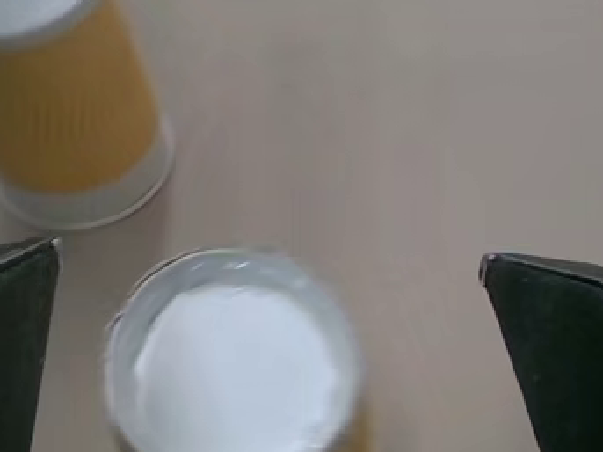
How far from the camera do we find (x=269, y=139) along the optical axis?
29.2 centimetres

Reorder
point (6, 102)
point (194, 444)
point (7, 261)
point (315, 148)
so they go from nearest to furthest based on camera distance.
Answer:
point (7, 261) < point (194, 444) < point (6, 102) < point (315, 148)

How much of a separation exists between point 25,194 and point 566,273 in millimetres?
197

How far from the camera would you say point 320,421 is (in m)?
0.140

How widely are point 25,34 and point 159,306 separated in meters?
0.102

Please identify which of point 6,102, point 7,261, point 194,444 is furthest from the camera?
point 6,102

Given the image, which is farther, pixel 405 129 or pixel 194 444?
pixel 405 129

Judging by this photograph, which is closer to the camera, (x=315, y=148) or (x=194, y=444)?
(x=194, y=444)

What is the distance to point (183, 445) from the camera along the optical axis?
0.446ft

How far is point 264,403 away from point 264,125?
0.568 ft

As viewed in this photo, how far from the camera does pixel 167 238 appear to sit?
0.863 feet

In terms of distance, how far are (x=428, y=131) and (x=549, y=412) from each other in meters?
0.215

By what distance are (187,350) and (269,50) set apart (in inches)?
8.16

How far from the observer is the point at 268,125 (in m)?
0.297

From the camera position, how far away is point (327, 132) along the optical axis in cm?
29.5

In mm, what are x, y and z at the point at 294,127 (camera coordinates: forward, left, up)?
(296, 4, 42)

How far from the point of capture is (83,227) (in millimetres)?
252

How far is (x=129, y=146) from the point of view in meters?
0.247

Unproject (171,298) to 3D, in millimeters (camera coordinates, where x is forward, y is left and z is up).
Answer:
(157, 30, -16)

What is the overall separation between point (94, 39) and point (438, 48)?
17.1 centimetres

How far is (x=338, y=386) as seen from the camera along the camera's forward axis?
14.5 cm

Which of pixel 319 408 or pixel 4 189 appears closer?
pixel 319 408

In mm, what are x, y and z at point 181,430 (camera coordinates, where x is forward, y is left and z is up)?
(138, 24, -41)
